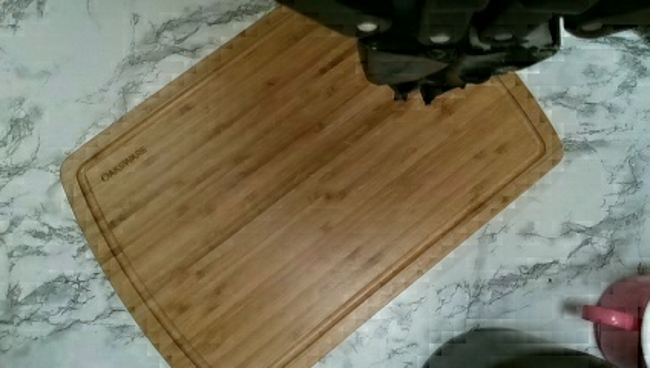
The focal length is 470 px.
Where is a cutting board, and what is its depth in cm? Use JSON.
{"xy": [307, 207], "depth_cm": 44.0}
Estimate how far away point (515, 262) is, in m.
0.442
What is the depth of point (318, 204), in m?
0.440
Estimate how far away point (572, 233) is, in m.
0.448
